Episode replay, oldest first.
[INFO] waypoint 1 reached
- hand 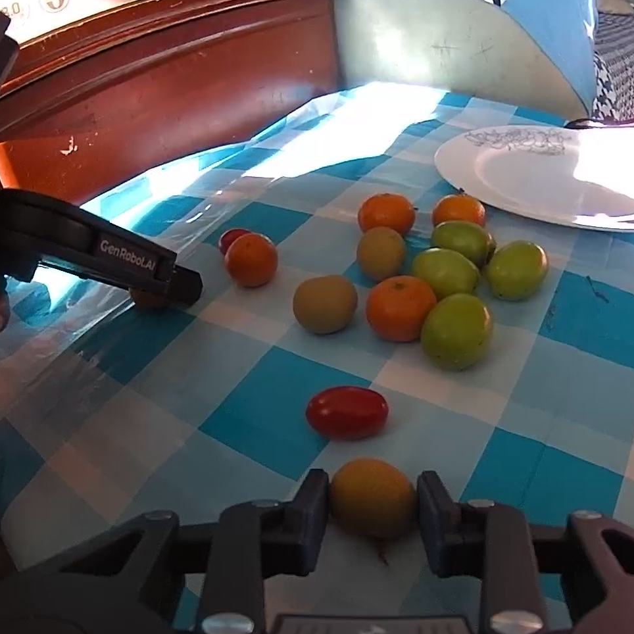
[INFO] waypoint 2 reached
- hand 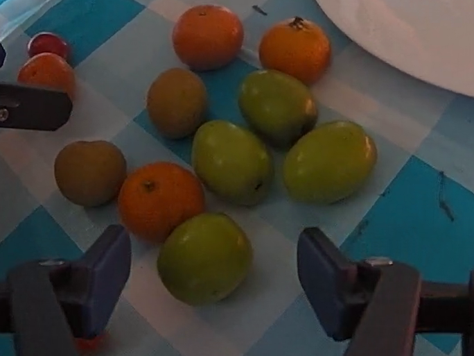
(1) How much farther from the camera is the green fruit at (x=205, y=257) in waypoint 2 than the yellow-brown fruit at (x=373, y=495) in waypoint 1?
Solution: 31 millimeters
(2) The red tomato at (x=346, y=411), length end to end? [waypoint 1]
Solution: 32 millimeters
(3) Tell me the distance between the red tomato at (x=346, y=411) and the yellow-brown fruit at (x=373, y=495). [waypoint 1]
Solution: 56 millimeters
